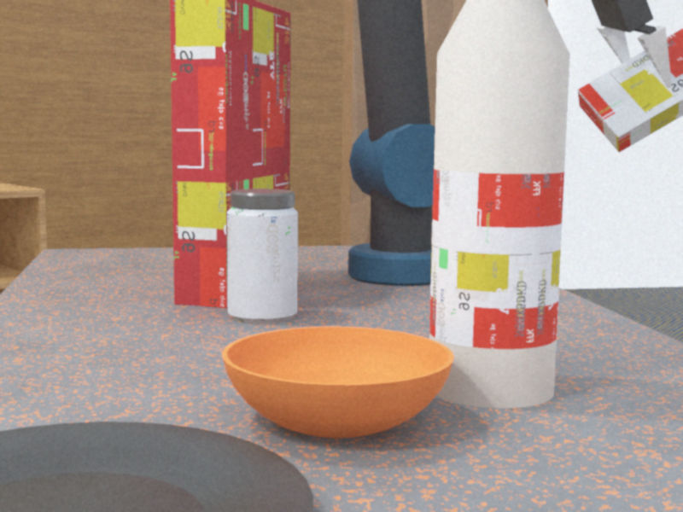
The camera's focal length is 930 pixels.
When point (175, 318) and the bowl at pixel (337, 365) are compared by camera distance, the farther is point (175, 318).
In the comparison between the jar at pixel (262, 255) and point (537, 170), the closer to the camera is point (537, 170).
Measured from the camera, the box at pixel (224, 129) is 0.896m away.
